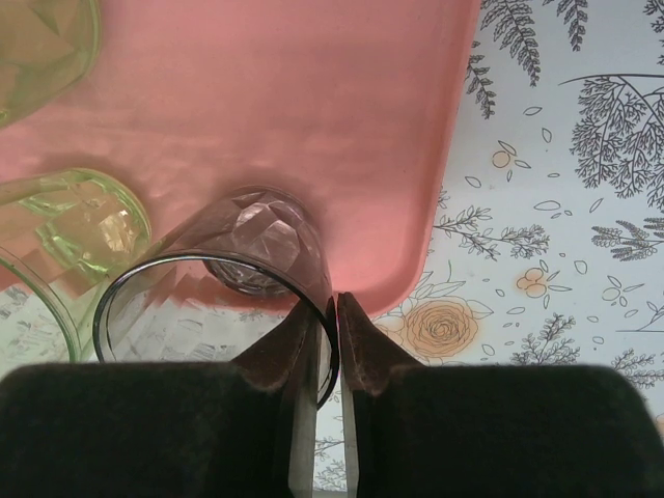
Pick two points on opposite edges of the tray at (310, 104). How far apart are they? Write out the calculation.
Real size ≈ 14.9 cm
Edges: (80, 82), (445, 161)
Size in the image = sqrt((445 - 80)^2 + (161 - 82)^2) = 373 px
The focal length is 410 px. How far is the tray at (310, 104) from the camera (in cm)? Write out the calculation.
Depth = focal length * real size / size in the image = 410 * 14.9 / 373 = 16.4 cm
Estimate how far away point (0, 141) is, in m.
0.174
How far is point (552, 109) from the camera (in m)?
0.161
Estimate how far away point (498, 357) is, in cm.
22.2
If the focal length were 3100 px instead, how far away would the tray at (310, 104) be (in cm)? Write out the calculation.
Depth = focal length * real size / size in the image = 3100 * 14.9 / 373 = 123.8 cm
